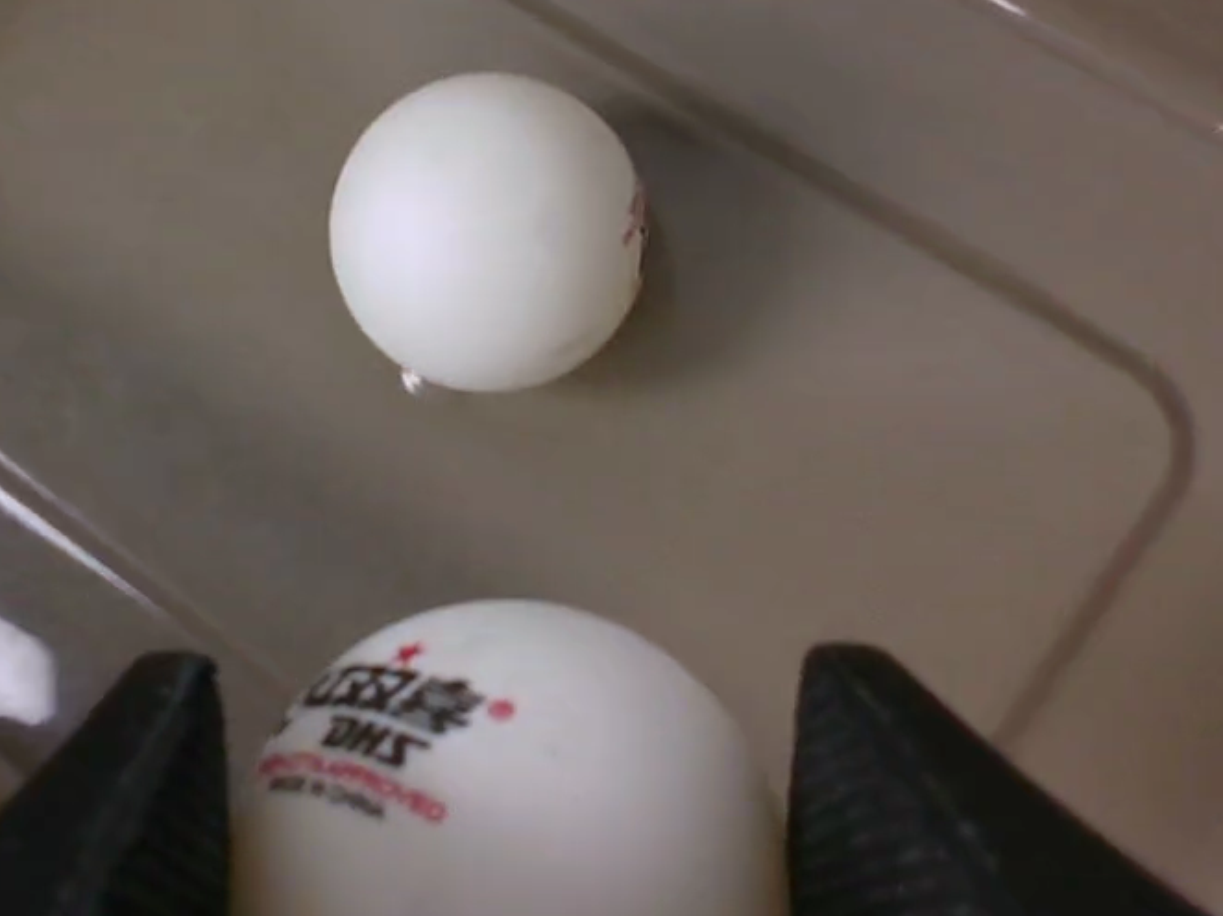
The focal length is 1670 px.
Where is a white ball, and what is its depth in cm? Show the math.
Pixel: (483, 196)
Endpoints: (487, 74), (487, 390)
Apparent size = 390 − 74 = 316 px
True size ≈ 4.0 cm
Depth = focal length × true size ÷ apparent size = 1670 × 4.0 ÷ 316 = 21.1 cm
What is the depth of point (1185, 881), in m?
0.21
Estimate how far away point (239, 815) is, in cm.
11.3
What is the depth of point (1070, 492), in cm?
21.8
